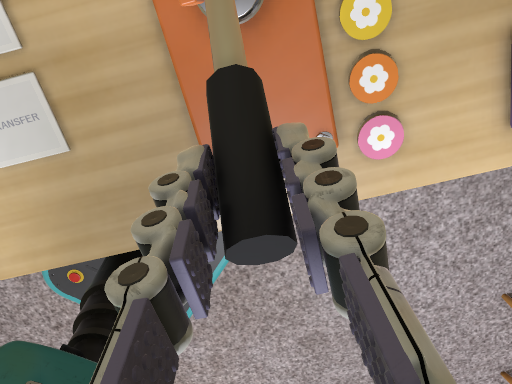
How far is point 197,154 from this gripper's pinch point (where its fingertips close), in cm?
2.2

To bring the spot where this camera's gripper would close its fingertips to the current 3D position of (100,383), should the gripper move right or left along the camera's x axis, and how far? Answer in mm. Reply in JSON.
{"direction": "left", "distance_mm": 25}

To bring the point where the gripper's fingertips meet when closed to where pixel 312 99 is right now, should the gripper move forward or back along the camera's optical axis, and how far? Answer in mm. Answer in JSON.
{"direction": "forward", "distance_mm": 300}

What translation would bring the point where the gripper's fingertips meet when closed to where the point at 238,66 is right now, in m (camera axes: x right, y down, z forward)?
(-0.004, -0.049, 0.022)

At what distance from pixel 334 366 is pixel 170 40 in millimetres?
1616

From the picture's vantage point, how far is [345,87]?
0.461 meters

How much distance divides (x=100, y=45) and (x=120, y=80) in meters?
0.041

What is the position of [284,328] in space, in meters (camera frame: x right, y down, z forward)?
(0.113, 0.543, 1.610)

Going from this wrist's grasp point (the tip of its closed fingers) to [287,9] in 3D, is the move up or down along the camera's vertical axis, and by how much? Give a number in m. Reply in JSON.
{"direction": "up", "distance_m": 0.182}

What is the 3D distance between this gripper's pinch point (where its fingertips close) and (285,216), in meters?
0.021

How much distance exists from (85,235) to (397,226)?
114.0 centimetres

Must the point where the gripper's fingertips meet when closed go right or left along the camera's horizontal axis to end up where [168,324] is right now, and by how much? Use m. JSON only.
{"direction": "left", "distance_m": 0.018}

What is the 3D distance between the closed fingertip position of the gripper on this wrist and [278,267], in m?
1.367

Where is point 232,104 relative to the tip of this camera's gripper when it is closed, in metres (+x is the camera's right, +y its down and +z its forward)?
(-0.006, -0.031, 0.011)

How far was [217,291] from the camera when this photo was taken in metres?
1.528

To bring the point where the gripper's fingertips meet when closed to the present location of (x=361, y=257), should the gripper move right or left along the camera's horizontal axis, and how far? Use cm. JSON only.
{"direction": "right", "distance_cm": 2.5}

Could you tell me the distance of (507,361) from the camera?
1703 mm

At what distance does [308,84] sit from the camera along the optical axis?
443 millimetres

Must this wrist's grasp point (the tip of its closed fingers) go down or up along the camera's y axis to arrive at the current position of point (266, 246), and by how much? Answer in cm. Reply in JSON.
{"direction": "down", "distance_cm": 2.2}

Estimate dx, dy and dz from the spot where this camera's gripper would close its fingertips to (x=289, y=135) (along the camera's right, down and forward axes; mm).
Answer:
(15, -17, -3)
